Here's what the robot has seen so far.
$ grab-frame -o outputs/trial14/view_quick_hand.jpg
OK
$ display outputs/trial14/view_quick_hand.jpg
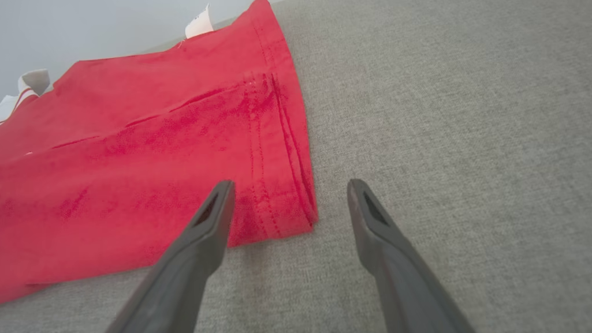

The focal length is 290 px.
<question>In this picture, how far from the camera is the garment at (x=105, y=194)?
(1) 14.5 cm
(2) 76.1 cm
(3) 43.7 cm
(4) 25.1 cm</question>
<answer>(1) 14.5 cm</answer>
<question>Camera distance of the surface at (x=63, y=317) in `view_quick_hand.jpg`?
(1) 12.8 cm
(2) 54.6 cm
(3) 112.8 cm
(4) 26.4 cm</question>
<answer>(1) 12.8 cm</answer>
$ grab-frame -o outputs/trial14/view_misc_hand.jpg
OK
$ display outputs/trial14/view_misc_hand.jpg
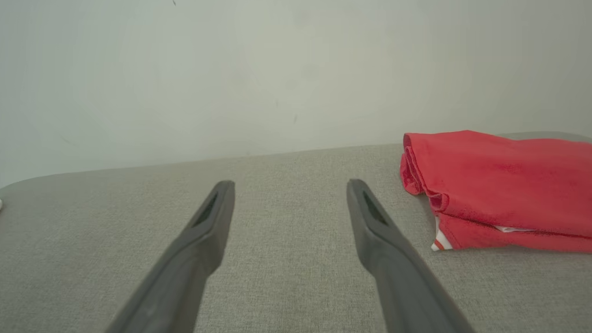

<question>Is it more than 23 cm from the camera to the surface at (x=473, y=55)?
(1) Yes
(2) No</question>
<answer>(1) Yes</answer>
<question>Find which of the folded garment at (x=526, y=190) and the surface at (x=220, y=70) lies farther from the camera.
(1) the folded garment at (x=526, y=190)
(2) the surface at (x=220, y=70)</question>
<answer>(2) the surface at (x=220, y=70)</answer>
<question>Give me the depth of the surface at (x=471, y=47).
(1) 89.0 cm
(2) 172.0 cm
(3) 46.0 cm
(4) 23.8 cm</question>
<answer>(3) 46.0 cm</answer>
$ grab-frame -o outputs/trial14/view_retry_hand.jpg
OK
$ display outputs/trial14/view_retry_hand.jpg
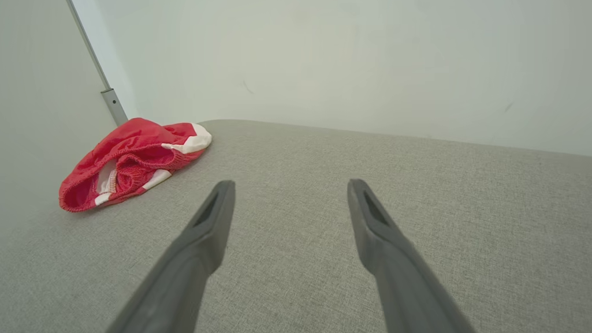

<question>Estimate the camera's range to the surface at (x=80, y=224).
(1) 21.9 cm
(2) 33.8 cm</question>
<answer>(2) 33.8 cm</answer>
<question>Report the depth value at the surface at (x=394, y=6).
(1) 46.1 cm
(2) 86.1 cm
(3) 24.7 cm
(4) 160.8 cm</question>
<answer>(1) 46.1 cm</answer>
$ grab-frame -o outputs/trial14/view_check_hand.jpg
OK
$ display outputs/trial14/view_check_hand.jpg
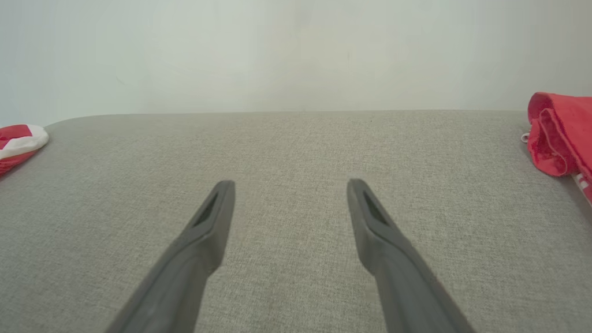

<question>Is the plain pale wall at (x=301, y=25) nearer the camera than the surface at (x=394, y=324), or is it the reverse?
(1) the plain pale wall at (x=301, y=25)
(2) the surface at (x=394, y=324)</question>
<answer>(2) the surface at (x=394, y=324)</answer>
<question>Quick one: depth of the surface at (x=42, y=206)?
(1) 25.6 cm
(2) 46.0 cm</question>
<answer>(1) 25.6 cm</answer>
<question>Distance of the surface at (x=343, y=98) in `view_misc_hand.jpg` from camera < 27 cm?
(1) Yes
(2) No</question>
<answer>(2) No</answer>
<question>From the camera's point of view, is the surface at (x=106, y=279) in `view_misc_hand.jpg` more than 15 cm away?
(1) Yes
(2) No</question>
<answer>(1) Yes</answer>
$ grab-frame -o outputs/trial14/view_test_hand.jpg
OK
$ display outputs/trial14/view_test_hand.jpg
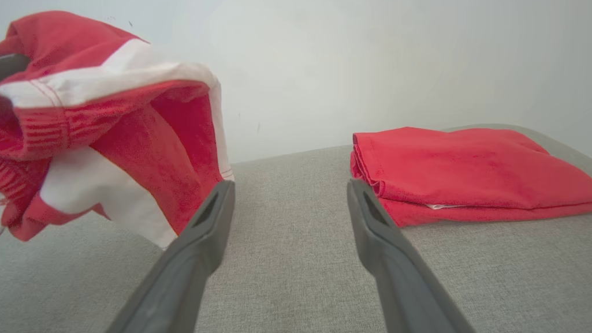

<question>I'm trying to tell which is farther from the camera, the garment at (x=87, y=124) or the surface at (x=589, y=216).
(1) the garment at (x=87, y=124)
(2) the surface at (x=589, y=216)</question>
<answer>(2) the surface at (x=589, y=216)</answer>
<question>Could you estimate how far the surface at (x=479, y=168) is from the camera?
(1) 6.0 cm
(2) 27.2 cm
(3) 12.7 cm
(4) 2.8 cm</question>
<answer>(2) 27.2 cm</answer>
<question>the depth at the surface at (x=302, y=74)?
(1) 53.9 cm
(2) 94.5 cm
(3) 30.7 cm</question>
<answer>(1) 53.9 cm</answer>
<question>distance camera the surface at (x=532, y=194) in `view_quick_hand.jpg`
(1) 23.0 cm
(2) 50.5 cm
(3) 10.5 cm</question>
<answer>(3) 10.5 cm</answer>
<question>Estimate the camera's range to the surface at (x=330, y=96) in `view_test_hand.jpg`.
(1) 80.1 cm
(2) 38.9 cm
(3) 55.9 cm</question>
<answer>(3) 55.9 cm</answer>
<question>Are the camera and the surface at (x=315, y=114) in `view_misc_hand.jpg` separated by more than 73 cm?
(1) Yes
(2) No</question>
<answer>(2) No</answer>
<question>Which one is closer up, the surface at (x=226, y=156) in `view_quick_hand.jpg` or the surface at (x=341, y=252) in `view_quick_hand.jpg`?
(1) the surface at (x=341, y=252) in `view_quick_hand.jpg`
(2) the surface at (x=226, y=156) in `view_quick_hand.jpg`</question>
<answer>(1) the surface at (x=341, y=252) in `view_quick_hand.jpg`</answer>
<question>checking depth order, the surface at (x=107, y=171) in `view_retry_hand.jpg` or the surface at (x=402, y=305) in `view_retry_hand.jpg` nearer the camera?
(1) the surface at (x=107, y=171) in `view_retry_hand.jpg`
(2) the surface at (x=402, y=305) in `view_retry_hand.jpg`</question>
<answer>(2) the surface at (x=402, y=305) in `view_retry_hand.jpg`</answer>
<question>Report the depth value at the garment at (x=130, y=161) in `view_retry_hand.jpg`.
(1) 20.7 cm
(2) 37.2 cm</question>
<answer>(2) 37.2 cm</answer>
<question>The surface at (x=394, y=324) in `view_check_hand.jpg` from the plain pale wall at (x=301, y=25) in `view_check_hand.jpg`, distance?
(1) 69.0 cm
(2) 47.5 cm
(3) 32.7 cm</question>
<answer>(2) 47.5 cm</answer>
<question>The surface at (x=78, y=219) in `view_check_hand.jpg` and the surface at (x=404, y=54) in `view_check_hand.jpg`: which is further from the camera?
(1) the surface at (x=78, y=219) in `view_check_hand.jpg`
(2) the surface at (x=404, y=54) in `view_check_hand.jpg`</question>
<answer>(2) the surface at (x=404, y=54) in `view_check_hand.jpg`</answer>
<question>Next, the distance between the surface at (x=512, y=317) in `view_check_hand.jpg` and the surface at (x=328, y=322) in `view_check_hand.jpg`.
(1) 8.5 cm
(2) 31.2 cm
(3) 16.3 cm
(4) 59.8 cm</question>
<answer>(1) 8.5 cm</answer>
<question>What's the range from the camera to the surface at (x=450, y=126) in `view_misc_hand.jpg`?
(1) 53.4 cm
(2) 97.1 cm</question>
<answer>(1) 53.4 cm</answer>
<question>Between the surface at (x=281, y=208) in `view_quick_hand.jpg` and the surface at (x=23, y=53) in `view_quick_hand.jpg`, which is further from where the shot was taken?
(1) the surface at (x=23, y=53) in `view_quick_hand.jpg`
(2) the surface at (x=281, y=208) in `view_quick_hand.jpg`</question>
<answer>(1) the surface at (x=23, y=53) in `view_quick_hand.jpg`</answer>
